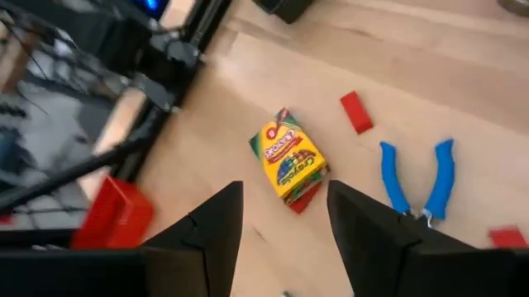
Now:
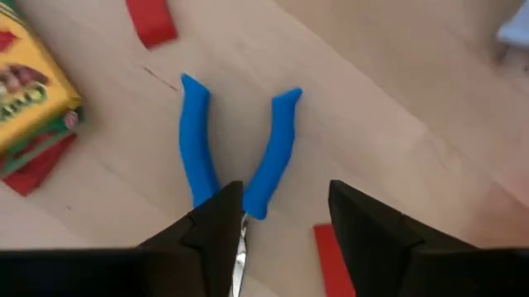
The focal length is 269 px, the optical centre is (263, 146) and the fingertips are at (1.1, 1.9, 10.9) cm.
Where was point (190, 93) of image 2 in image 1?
[385, 149]
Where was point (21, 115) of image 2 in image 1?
[303, 171]
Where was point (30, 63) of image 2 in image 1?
[307, 147]
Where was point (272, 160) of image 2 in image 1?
[442, 179]
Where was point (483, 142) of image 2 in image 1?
out of view
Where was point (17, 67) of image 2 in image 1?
[302, 150]
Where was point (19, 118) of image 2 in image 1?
[302, 173]
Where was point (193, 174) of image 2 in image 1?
[392, 194]
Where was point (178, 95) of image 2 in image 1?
[376, 154]
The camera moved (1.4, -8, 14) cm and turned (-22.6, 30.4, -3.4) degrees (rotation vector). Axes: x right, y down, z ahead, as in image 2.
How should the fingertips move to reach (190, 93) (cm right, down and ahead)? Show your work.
In image 1: (385, 149)
Lens distortion: small
Corrected for the turn = (385, 149) rotated by (22.6, -30.4, 3.4) degrees = (239, 43)
Parallax in y = 43 - 93 = -50 px
Pixels from centre = 43 - 146 = -103 px
Depth = (focal length · move down - pixels from centre · move ahead) / parallax = (269 · (-8) - (-103) · 14) / (-50) = (-2152 - (-1442)) / (-50) = -710 / (-50) = 14.2 cm
Right of the camera = (x - centre x) · depth / focal length = (190 - 263) · 14.2 / 269 = -3.9 cm
Down from the camera = (y - centre y) · depth / focal length = (93 - 146) · 14.2 / 269 = -2.8 cm
Offset = (right, down, depth) - fingertips = (-3.9, -2.8, 14.2) - (1.1, 1.9, 10.9) = (-5.0, -4.7, 3.3) cm
Would the fingertips close on that exact spot? no
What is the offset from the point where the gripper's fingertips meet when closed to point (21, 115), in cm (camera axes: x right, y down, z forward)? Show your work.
In image 1: (303, 171)
Lens distortion: small
Corrected for the turn = (303, 171) rotated by (22.6, -30.4, 3.4) degrees = (153, 55)
Parallax in x = 153 - 21 = 132 px
Pixels from centre = 153 - 263 = -110 px
Depth = (focal length · move right - pixels from centre · move ahead) / parallax = (269 · 1.4 - (-110) · 14) / 132 = (376.6 - (-1540)) / 132 = 1916.6 / 132 = 14.5 cm
Right of the camera ≈ -13.2 cm
Down from the camera ≈ -1.7 cm
Offset = (right, down, depth) - fingertips = (-13.2, -1.7, 14.5) - (1.1, 1.9, 10.9) = (-14.3, -3.6, 3.6) cm
Would the fingertips close on that exact spot? no
